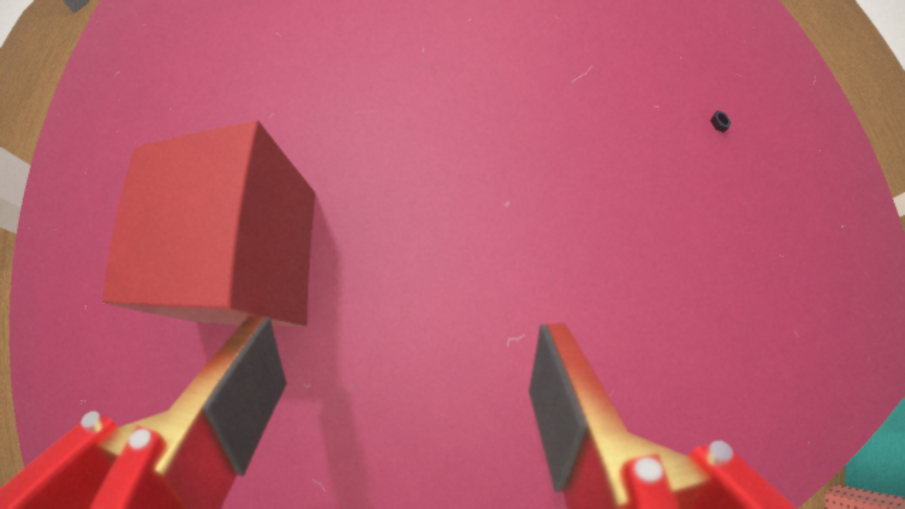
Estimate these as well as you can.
how far to strafe and how far to raise or lower to aim at the nut at (720, 120)
[1] right 15 cm and up 7 cm [2] left 15 cm and down 7 cm [3] left 15 cm and up 7 cm [4] right 15 cm and down 7 cm
=> 1
how far to strafe and how far to raise or lower to aim at the cube at (212, 231)
[1] left 5 cm and down 4 cm [2] right 5 cm and up 4 cm [3] left 5 cm and up 4 cm [4] right 5 cm and down 4 cm
=> 3
how far to strafe and how far to raise or lower to aim at the surface at (275, 126)
[1] left 7 cm and up 6 cm [2] right 7 cm and up 6 cm [3] left 7 cm and down 6 cm [4] right 7 cm and down 6 cm
=> 1
how far to strafe and how far to raise or lower to aim at the surface at (553, 3)
[1] left 7 cm and up 12 cm [2] right 7 cm and down 12 cm [3] left 7 cm and down 12 cm [4] right 7 cm and up 12 cm
=> 4
How far left or right of the fingertips is the surface at (769, 282)?
[1] left 16 cm [2] right 16 cm
=> 2
find the forward offset of the nut at (720, 120) from the fingertips along the gripper's pointing direction
[1] 3 cm [2] 14 cm [3] 9 cm [4] 5 cm
=> 3
Is the gripper going to be short of the surface at (769, 282) even after moving 5.5 cm in the direction it points?
[1] Yes [2] No
=> 2
